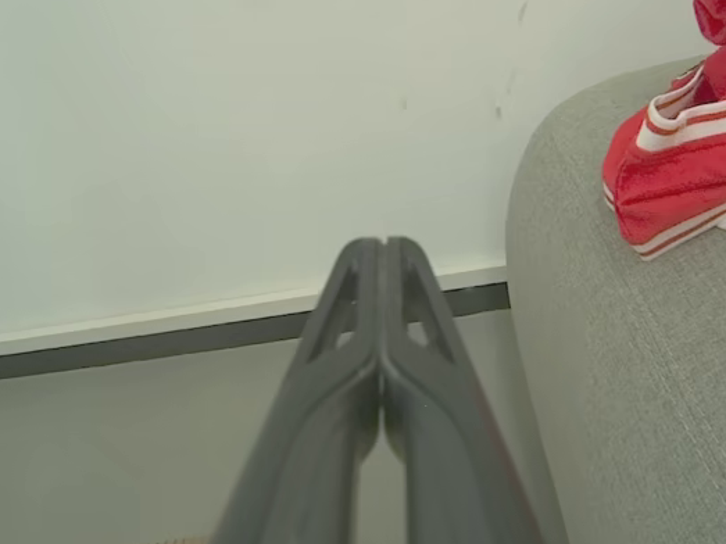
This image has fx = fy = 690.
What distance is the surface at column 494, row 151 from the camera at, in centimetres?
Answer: approximately 66.5 cm
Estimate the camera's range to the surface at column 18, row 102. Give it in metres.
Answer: approximately 0.659 m
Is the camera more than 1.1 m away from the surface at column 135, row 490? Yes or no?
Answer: no
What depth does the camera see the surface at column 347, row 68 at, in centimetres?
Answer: approximately 62.2 cm
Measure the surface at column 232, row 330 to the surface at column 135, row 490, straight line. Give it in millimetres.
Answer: approximately 201 mm
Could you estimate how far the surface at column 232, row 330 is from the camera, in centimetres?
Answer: approximately 80.9 cm
